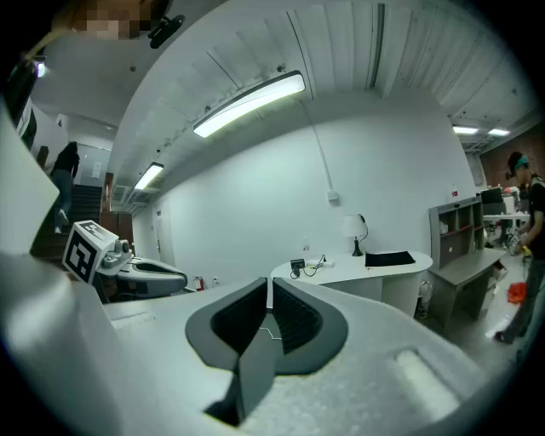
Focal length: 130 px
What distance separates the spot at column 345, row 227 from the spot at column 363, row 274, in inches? 17.8 inches
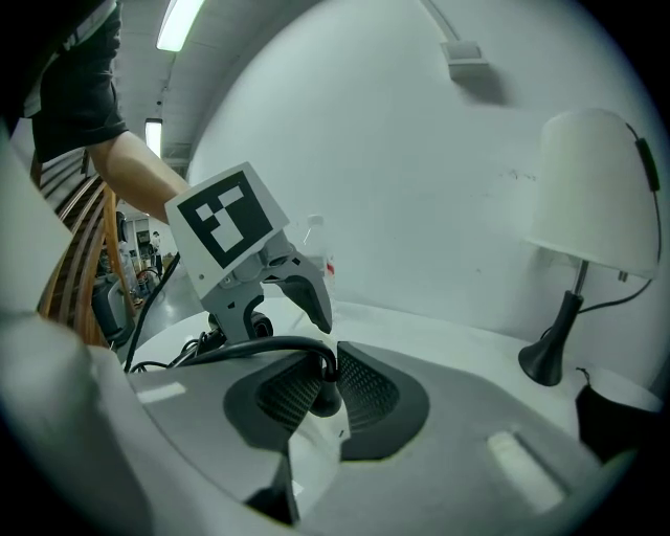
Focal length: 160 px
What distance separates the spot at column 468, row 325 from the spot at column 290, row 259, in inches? 14.8 inches
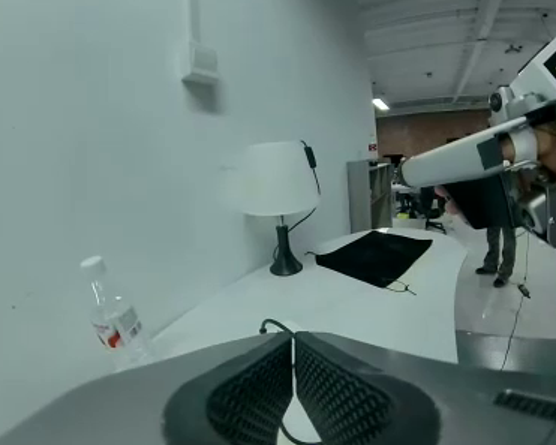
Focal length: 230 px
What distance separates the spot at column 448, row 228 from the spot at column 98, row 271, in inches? 170.5 inches
